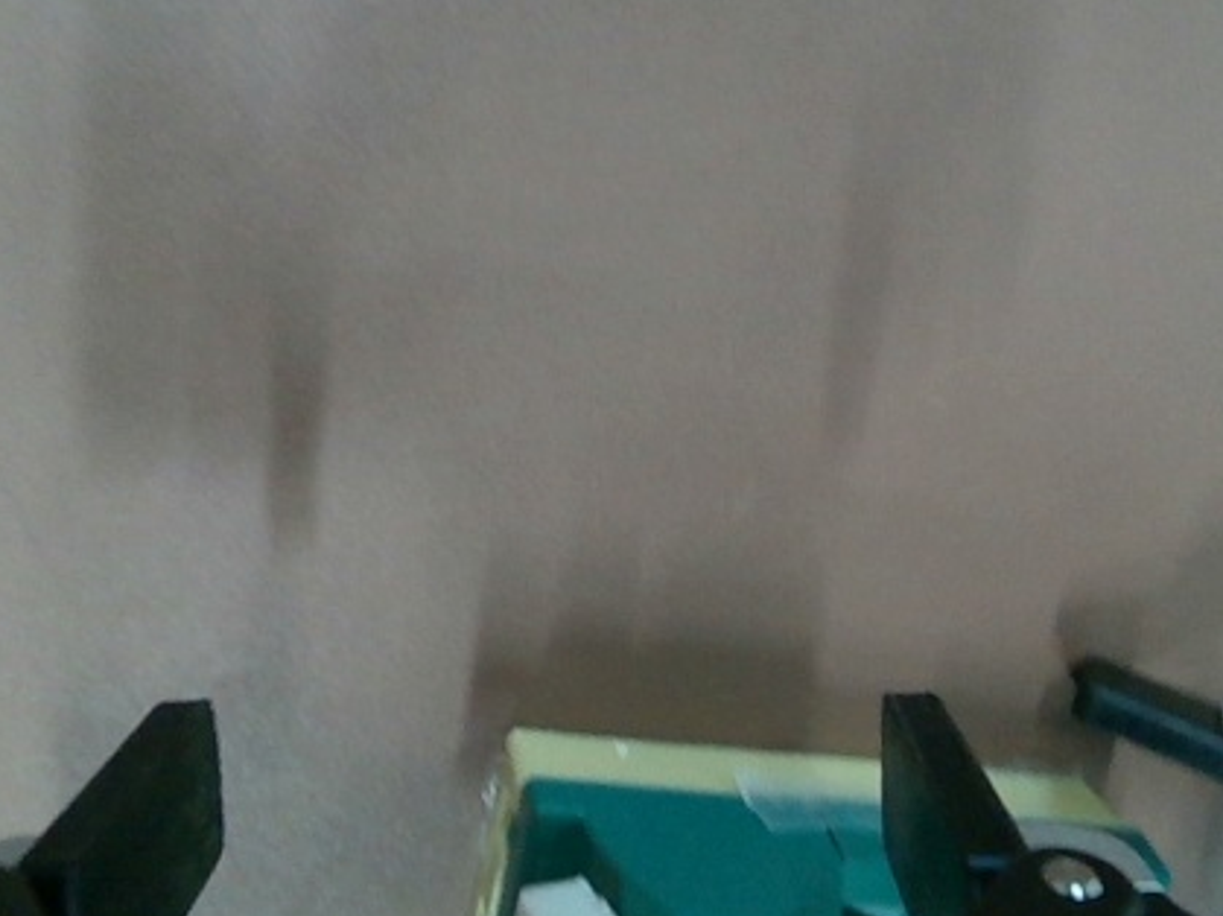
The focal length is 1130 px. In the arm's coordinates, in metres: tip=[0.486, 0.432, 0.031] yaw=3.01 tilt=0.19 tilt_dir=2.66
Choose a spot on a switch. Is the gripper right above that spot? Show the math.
Switch: at (795, 885)
Where the gripper would land: (527, 614)
Error right in the image ≈ 0.038 m
Error up in the image ≈ -0.032 m
Image right, in the arm's axes = (cos(yaw), sin(yaw)) = (cos(3.01), sin(3.01)) = (-0.991, 0.131)
Image up, in the arm's axes = (-sin(yaw), cos(yaw)) = (-0.131, -0.991)
Move = error right * image right + error up * image up = 0.038 * (-0.991, 0.131) + (-0.032) * (-0.131, -0.991) = (-0.033, 0.037) m
Target = tip + move = (0.486, 0.432) + (-0.033, 0.037) = (0.453, 0.469) m
Length of the move = sqrt((-0.033)^2 + 0.037^2) = 0.050 m
Lined up (within 0.02 m)? 0.050 >= 0.02, so no
